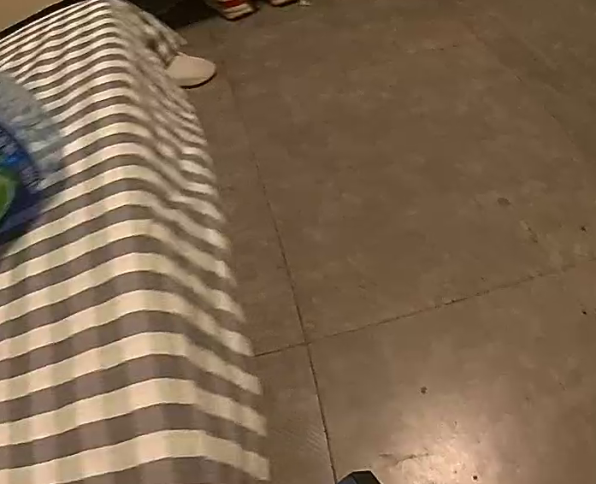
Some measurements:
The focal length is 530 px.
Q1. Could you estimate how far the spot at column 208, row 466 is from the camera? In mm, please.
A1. Looks like 153 mm.

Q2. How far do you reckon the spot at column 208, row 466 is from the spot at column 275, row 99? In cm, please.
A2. 102.0 cm or so.

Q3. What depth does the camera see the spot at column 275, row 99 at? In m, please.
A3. Estimated at 1.102 m.

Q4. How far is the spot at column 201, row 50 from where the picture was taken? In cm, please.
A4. Estimated at 129.2 cm.

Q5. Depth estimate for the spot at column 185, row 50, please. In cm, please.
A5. 131.3 cm.

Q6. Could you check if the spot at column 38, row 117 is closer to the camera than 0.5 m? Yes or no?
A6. yes

